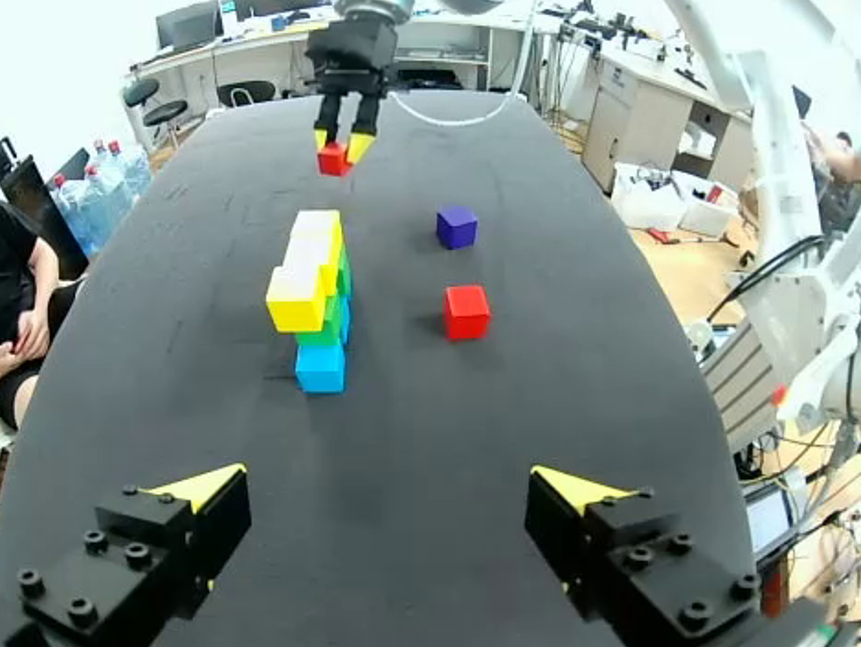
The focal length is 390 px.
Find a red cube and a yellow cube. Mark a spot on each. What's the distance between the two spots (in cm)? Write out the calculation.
Red cube: at (465, 304), depth ≈ 29.6 cm
Yellow cube: at (292, 291), depth ≈ 23.0 cm
Offset across the image ≈ 11.8 cm
Depth offset = 29.6 - 23.0 = 6.6 cm
Total distance = sqrt(offset across the image^2 + depth offset^2) = sqrt(11.8^2 + 6.6^2) = 13.5 cm
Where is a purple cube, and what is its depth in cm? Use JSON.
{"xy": [456, 221], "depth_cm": 36.0}
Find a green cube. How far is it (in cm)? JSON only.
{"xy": [329, 331], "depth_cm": 26.3}
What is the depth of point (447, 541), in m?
0.217
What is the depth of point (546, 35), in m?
1.893
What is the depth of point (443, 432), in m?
0.264
